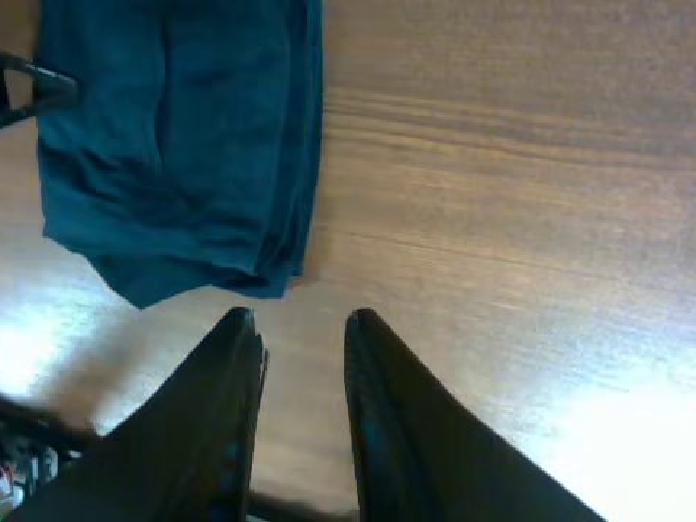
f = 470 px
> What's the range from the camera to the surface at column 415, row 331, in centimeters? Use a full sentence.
Along the camera's viewing axis, the surface at column 415, row 331 is 36.6 centimeters out.
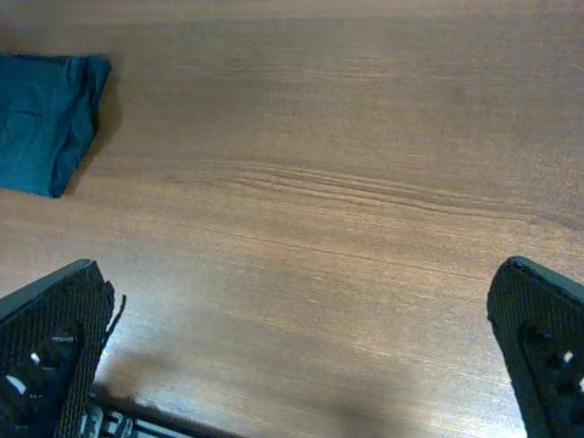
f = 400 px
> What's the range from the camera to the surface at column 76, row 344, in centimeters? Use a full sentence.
Along the camera's viewing axis, the surface at column 76, row 344 is 9.3 centimeters out.
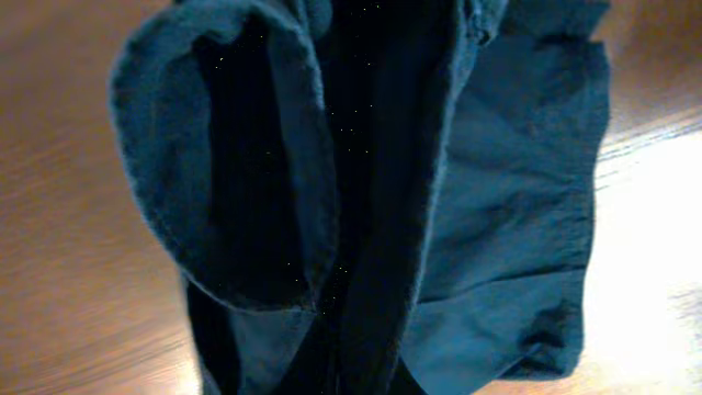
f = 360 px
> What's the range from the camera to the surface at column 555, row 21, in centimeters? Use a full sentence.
Along the camera's viewing axis, the surface at column 555, row 21 is 23.6 centimeters out.
